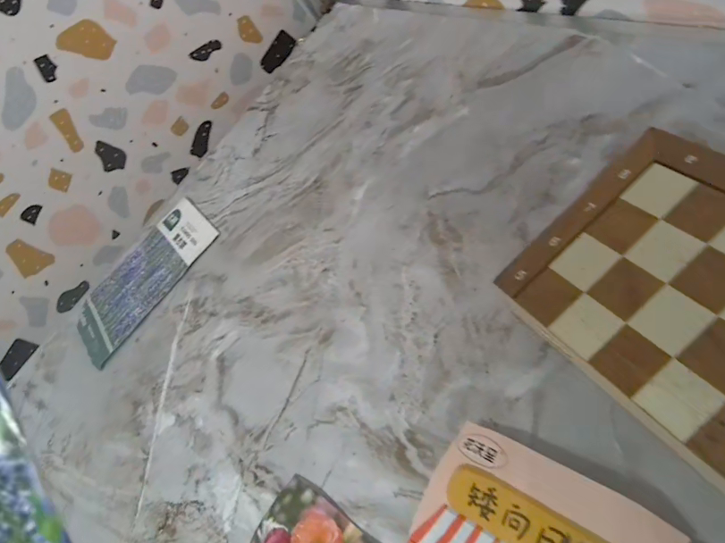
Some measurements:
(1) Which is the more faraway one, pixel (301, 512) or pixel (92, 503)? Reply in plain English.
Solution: My answer is pixel (92, 503).
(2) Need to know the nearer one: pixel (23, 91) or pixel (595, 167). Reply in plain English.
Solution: The closer one is pixel (595, 167).
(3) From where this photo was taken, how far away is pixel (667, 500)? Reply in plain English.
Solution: Estimated at 28.1 centimetres.
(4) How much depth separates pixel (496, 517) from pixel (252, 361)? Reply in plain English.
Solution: Depth difference is 15.4 centimetres.
